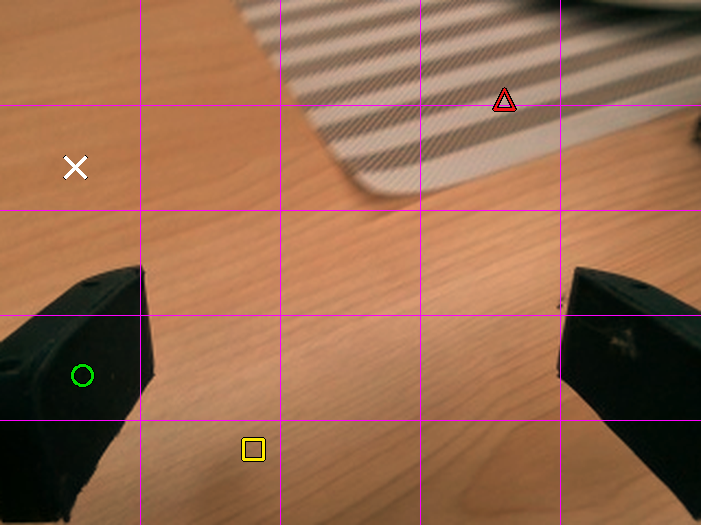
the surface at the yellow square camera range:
11.8 cm.
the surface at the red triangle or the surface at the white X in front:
The surface at the white X.
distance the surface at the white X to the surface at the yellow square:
12.5 cm.
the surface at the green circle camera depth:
6.6 cm.
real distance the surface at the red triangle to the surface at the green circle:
19.1 cm.
